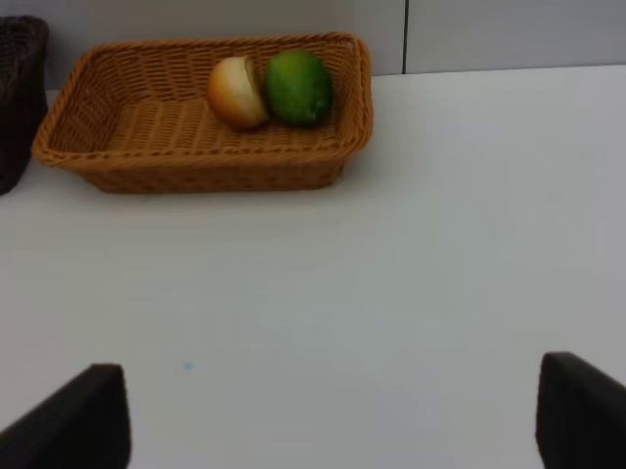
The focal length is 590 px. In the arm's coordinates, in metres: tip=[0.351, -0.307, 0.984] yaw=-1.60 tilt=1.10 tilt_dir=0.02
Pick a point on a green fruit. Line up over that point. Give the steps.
Green fruit: at (298, 83)
Spot straight below the gripper: below the picture
Offset right in the picture ~ -0.032 m
Offset up in the picture ~ 0.388 m
Picture right, in the arm's axes = (cos(yaw), sin(yaw)) = (cos(-1.60), sin(-1.60)) = (-0.029, -1.000)
Picture up, in the arm's axes = (-sin(yaw), cos(yaw)) = (1.000, -0.029)
Move = offset right * picture right + offset up * picture up = -0.032 * (-0.029, -1.000) + 0.388 * (1.000, -0.029) = (0.389, 0.021) m
New position = tip + move = (0.351, -0.307) + (0.389, 0.021) = (0.740, -0.286) m
Length of the move = sqrt(0.389**2 + 0.021**2) = 0.390 m
Lined up before moving (within 0.02 m)? 0.390 >= 0.02, so no
